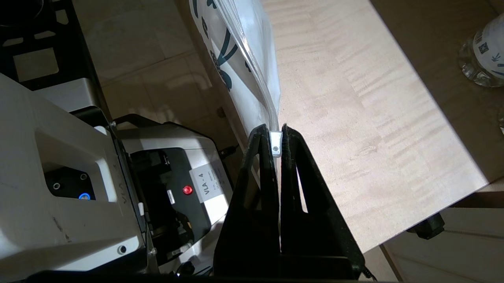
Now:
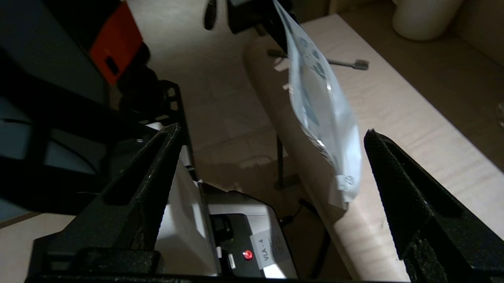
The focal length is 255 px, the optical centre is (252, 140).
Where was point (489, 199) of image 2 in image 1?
[432, 156]
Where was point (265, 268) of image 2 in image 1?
[206, 201]
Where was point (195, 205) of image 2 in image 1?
[101, 162]
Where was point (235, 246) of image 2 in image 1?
[174, 181]
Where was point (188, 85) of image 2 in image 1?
out of view
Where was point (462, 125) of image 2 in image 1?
[421, 66]
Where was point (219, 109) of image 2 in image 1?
[149, 19]
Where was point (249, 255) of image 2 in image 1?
[189, 190]
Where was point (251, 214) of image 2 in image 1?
[190, 148]
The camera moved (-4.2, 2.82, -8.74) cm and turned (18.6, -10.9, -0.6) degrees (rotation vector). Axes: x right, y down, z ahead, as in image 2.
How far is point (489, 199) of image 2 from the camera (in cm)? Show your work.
Same point in image 1: (432, 156)
Lens distortion: small
Without the rotation = (432, 156) rotated by (-18.6, 10.9, 0.6) degrees = (539, 259)
Parallax in y = 259 − 199 = 60 px
Pixels from centre = 259 − 140 = 119 px
Depth = (focal length × move down − pixels from centre × move ahead) ÷ parallax = (255 × 2.82 − 119 × (-8.74)) ÷ 60 = (719.1 − (-1040.06)) ÷ 60 = 1759.16 ÷ 60 = 29.3 cm
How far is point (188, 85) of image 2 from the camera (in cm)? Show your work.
Same point in image 1: out of view, so can't triangulate
Estimated depth ≈ 160.9 cm
